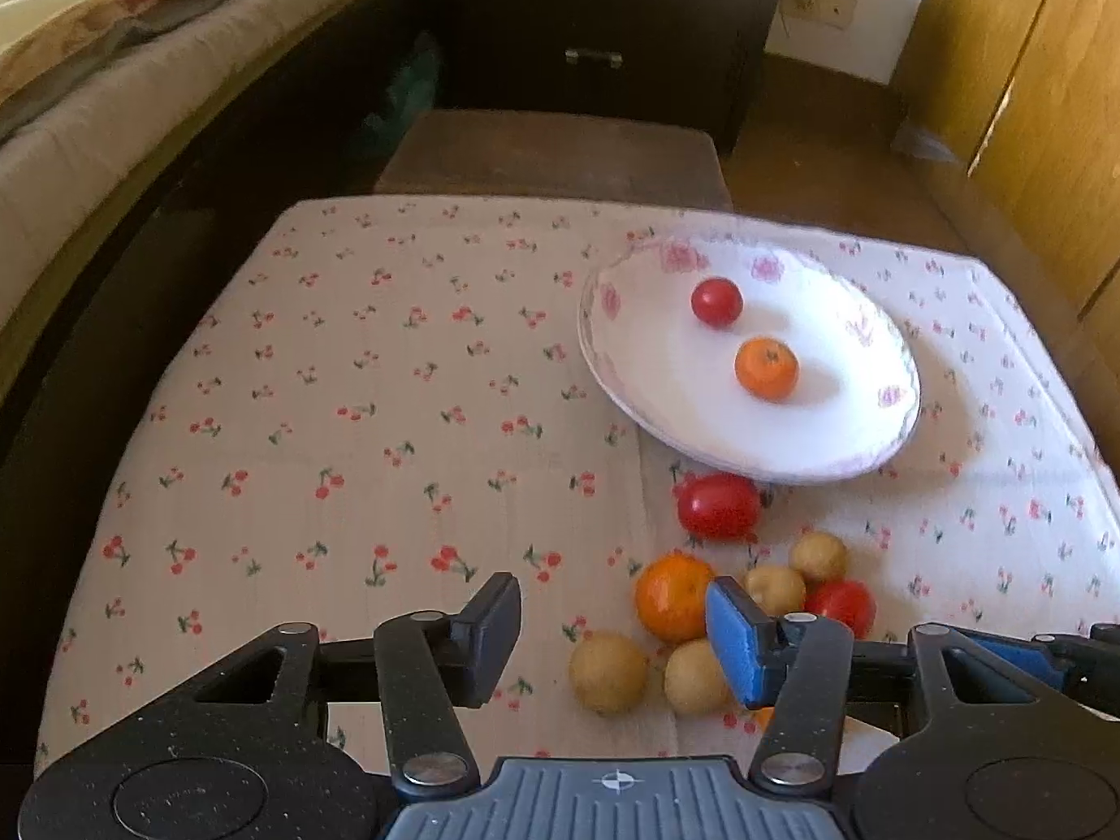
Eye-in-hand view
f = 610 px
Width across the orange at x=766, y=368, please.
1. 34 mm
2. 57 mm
1
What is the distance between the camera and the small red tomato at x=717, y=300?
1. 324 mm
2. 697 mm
1
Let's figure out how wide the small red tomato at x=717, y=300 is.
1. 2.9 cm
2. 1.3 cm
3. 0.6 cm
1
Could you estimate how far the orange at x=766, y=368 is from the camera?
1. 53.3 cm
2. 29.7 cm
2
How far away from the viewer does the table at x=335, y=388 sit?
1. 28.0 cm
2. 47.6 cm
1
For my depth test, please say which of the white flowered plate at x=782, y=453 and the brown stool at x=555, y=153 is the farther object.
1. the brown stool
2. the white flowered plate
1
